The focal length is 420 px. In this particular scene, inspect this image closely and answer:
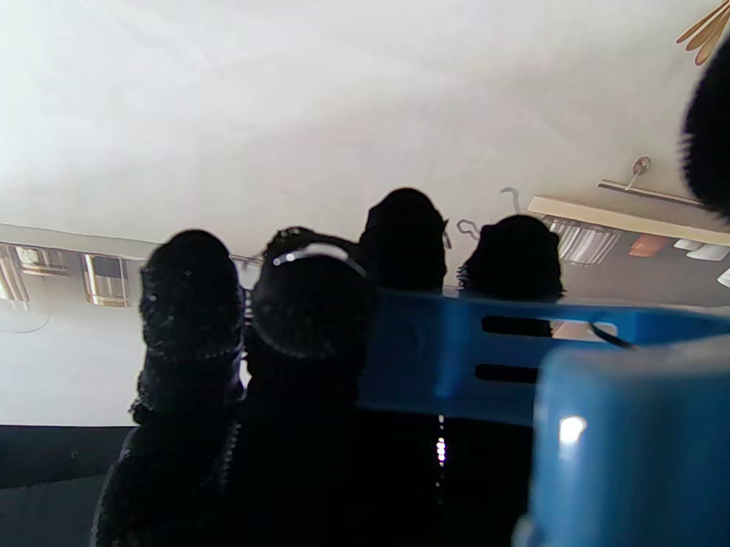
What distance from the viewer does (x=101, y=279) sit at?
65.0 cm

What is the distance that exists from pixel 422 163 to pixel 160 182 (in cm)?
36.9

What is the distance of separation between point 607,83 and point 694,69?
142 millimetres

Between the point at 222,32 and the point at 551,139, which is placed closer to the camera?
the point at 222,32

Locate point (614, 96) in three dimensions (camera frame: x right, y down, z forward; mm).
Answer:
(369, -262, 595)

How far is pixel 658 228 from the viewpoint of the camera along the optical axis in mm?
765

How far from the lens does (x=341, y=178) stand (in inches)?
24.15

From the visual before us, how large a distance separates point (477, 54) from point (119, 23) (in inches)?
16.62

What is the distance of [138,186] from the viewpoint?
22.78 inches

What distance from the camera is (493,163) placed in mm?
633

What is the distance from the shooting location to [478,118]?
58.5 centimetres

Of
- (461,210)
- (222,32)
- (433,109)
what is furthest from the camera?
(461,210)

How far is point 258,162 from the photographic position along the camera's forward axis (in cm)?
58.2

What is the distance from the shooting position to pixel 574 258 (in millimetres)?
785

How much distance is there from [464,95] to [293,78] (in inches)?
9.05

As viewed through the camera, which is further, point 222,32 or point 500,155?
point 500,155

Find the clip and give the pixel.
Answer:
[592,395]

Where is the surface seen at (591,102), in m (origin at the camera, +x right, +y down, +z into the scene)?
(0.333, -0.252, 0.595)
